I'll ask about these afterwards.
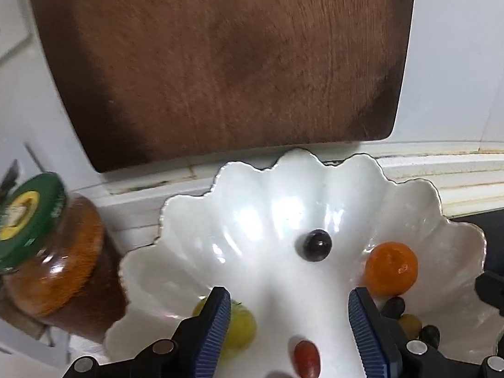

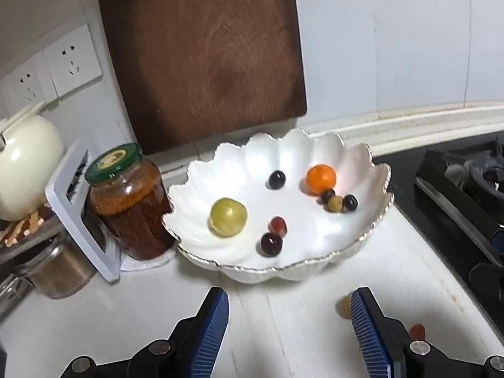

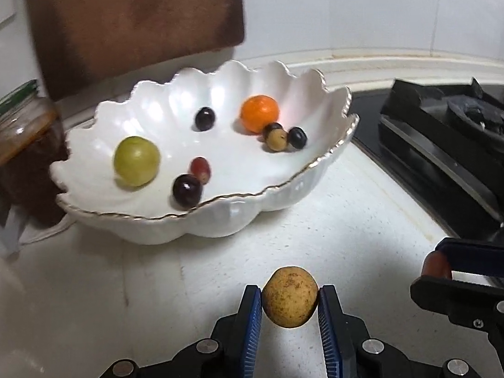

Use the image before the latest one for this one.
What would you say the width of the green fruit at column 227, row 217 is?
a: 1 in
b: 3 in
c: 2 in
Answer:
c
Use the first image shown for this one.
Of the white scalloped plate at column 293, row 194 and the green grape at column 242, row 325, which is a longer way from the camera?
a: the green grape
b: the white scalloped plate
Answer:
b
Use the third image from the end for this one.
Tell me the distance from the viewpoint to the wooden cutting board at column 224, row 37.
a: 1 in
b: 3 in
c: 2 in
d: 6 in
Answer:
d
